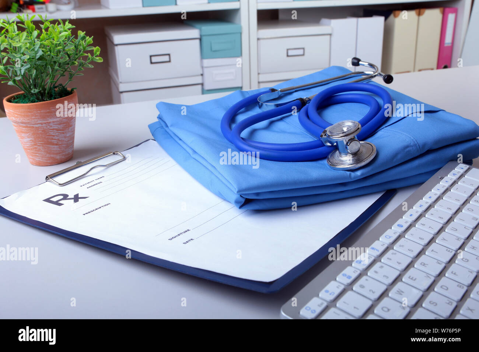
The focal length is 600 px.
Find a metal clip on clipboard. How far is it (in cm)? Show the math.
Position in the image: (82, 164)
Edge pixels: (45, 180), (122, 154)
Size in pixels = √((122 - 45)² + (180 - 154)²) = 81 px
Actual size ≈ 11.1 cm
Depth = focal length × actual size / size in pixels = 600 × 11.1 / 81 = 82.2 cm
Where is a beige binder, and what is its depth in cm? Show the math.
Position in the image: (400, 42)
Edge pixels: (395, 73), (404, 10)
Size in pixels = √((404 - 395)² + (73 - 10)²) = 64 px
Actual size ≈ 20.2 cm
Depth = focal length × actual size / size in pixels = 600 × 20.2 / 64 = 189.4 cm
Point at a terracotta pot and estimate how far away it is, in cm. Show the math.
Position in the image: (44, 127)
Edge pixels: (14, 94), (71, 156)
Size in pixels = √((71 - 14)² + (156 - 94)²) = 84 px
Actual size ≈ 11.7 cm
Depth = focal length × actual size / size in pixels = 600 × 11.7 / 84 = 83.6 cm
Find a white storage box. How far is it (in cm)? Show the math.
Position in the image: (153, 51)
Edge pixels: (108, 52), (199, 51)
Size in pixels = √((199 - 108)² + (52 - 51)²) = 91 px
Actual size ≈ 25.7 cm
Depth = focal length × actual size / size in pixels = 600 × 25.7 / 91 = 169.5 cm
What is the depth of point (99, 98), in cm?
214.3
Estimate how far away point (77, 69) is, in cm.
83.0
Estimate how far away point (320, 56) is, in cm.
183.2
